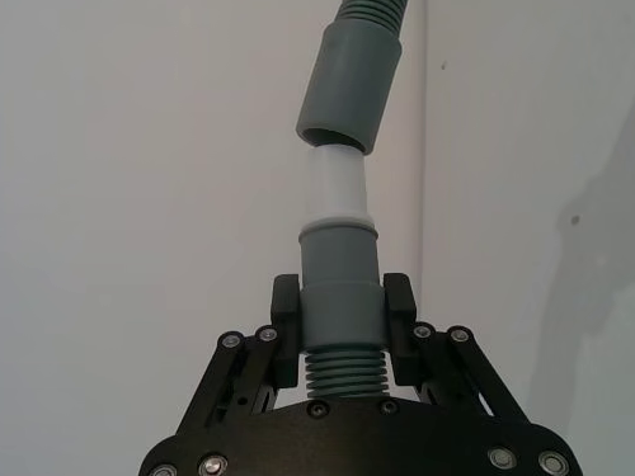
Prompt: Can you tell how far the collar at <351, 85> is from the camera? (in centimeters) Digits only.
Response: 16.7

